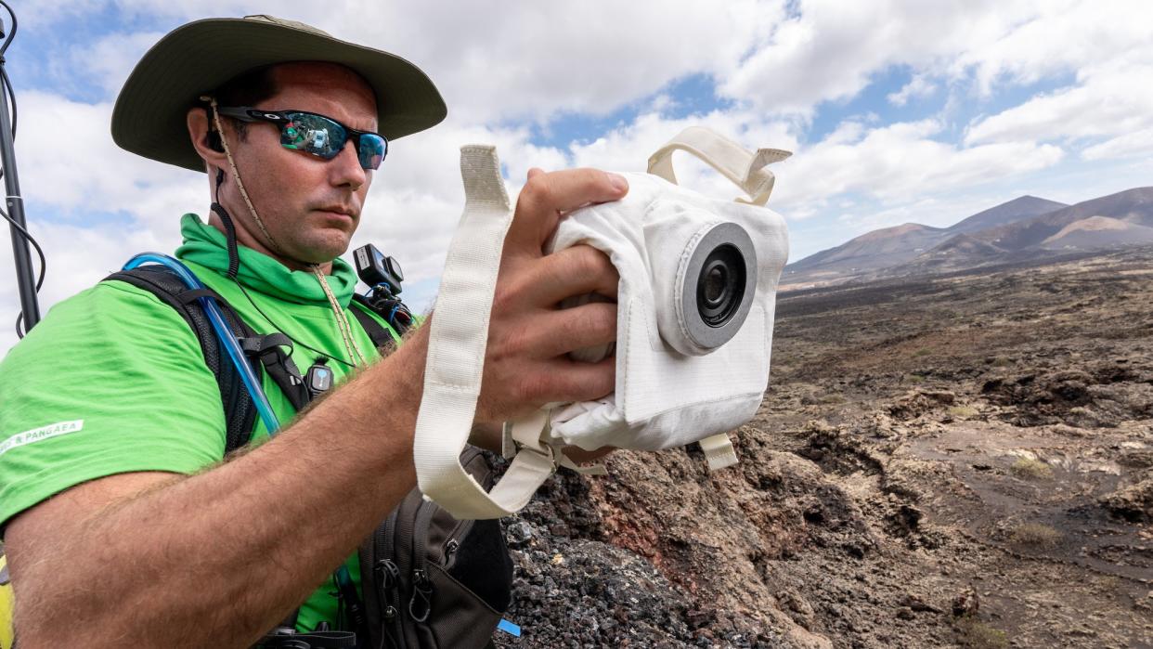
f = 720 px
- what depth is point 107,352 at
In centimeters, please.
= 43.5
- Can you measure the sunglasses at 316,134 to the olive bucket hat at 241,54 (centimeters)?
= 9.0
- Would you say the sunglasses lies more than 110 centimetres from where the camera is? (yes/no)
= no
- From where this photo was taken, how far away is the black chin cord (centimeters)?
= 61.4
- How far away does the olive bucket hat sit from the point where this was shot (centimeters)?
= 64.8
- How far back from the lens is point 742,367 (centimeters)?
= 47.1
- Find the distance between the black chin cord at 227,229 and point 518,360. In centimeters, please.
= 36.2
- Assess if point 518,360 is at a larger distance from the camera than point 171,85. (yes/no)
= no
